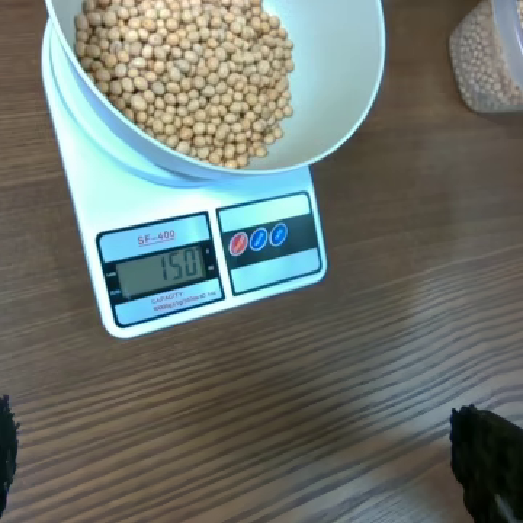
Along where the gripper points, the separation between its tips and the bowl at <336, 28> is 23 centimetres.
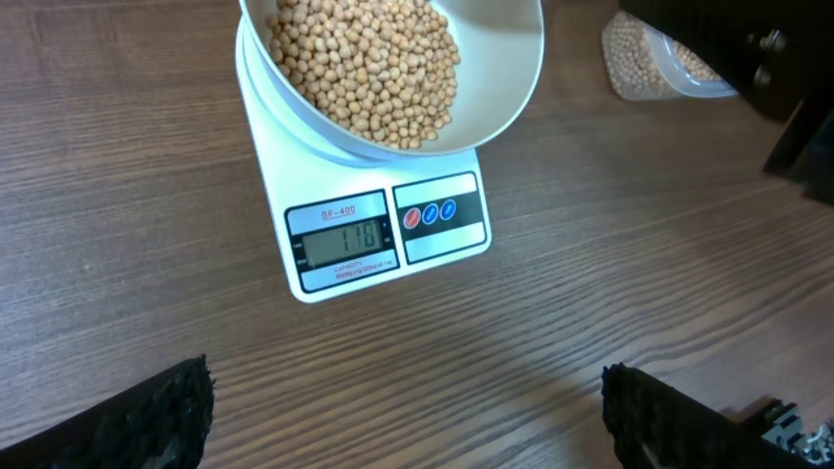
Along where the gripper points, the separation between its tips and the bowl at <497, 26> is 23 centimetres.
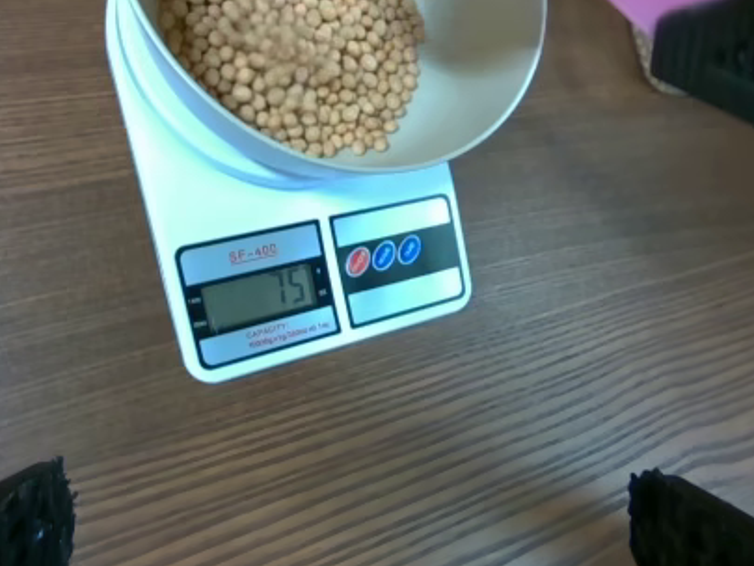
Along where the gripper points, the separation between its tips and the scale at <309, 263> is 19 centimetres.
